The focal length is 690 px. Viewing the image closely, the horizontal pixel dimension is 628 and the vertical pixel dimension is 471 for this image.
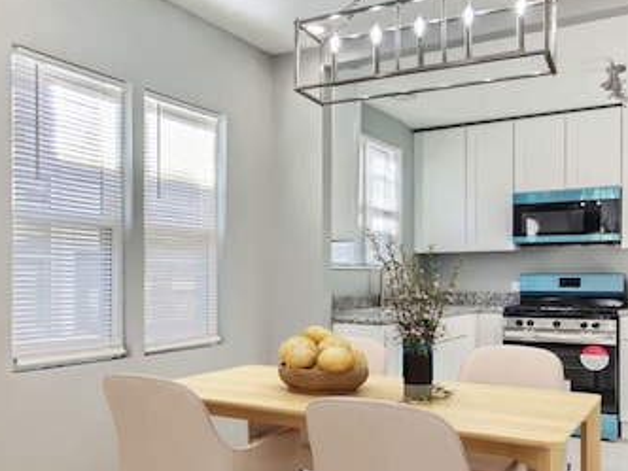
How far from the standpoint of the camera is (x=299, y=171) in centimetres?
417

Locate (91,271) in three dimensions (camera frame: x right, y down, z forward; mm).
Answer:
(-979, 158, 2953)

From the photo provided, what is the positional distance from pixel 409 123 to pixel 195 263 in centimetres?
307

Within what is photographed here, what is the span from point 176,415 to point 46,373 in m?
0.91

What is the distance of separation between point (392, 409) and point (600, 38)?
3155mm

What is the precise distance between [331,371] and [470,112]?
3853 millimetres

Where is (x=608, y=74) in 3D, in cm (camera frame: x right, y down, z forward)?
(184, -100, 467)

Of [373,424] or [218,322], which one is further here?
[218,322]

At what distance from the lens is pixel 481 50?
13.1ft

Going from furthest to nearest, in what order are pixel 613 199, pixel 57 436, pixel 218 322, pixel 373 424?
pixel 613 199
pixel 218 322
pixel 57 436
pixel 373 424

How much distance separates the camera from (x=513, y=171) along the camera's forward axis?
5.86m

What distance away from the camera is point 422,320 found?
7.46ft

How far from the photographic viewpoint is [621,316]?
17.0ft

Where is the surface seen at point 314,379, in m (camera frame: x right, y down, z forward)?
(0.00, 0.49, 2.34)

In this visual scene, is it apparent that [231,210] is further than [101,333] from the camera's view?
Yes

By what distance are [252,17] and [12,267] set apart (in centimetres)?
187

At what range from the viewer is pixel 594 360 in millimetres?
5088

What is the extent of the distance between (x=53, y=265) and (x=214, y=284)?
112 cm

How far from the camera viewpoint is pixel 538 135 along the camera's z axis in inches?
228

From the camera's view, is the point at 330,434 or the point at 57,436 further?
the point at 57,436

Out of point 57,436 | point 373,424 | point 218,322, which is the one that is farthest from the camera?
point 218,322

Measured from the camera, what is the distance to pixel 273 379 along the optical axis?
8.78 ft

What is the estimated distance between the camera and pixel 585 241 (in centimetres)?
551
